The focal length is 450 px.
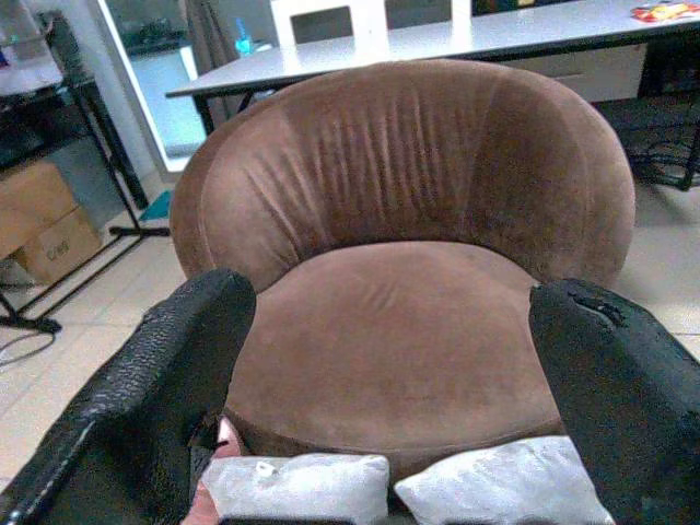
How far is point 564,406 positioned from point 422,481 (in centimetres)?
53.5

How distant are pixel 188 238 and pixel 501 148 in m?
0.634

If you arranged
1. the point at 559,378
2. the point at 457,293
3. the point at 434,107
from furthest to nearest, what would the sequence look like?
1. the point at 434,107
2. the point at 457,293
3. the point at 559,378

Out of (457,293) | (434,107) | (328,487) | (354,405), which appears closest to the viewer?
(328,487)

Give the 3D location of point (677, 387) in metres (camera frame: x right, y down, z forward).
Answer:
(0.045, 0.018, 0.062)

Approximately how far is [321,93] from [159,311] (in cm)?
99.5

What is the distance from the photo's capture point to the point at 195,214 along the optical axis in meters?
0.864

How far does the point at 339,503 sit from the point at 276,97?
2.715ft

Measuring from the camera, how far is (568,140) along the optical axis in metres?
0.764

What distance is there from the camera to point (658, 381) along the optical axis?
63mm

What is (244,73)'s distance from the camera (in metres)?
1.283

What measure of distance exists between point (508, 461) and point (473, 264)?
435mm

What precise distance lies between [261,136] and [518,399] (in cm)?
71.5

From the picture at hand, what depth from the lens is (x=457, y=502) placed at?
1.779ft

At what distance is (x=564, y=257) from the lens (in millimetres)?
778

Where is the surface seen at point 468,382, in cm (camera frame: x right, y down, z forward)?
(17.1, 17.9, 66.1)

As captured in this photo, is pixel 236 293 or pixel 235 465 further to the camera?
pixel 235 465

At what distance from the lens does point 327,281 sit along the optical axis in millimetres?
921

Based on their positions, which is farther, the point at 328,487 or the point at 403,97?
the point at 403,97

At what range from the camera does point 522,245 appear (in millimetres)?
864

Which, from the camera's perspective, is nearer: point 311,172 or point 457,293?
point 457,293

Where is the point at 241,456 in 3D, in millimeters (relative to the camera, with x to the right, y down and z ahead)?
(-178, 310, 706)

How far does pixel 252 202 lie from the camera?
3.046 feet
